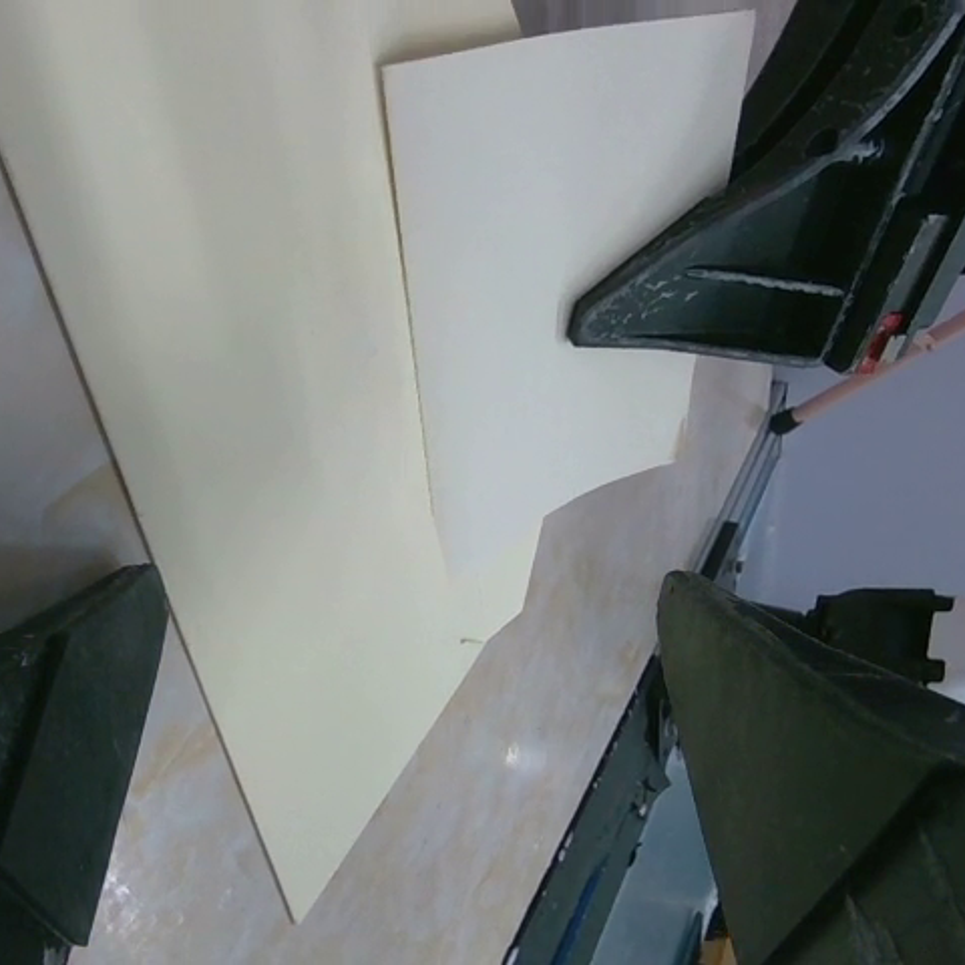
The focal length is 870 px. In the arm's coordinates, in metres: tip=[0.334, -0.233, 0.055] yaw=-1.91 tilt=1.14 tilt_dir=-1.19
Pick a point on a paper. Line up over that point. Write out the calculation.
Paper: at (561, 131)
Where the gripper would land: (221, 556)
Gap right in the image ≈ 0.096 m
Gap up in the image ≈ 0.089 m
Image right, in the arm's axes = (cos(yaw), sin(yaw)) = (cos(-1.91), sin(-1.91)) = (-0.333, -0.943)
Image up, in the arm's axes = (-sin(yaw), cos(yaw)) = (0.943, -0.333)
Move = gap right × image right + gap up × image up = 0.096 × (-0.333, -0.943) + 0.089 × (0.943, -0.333) = (0.052, -0.120) m
Target = tip + move = (0.334, -0.233) + (0.052, -0.120) = (0.386, -0.353) m
Distance to move = √(0.052² + (-0.120)²) = 0.131 m
Lined up before the move (within 0.02 m)? 0.131 ≥ 0.02, so no
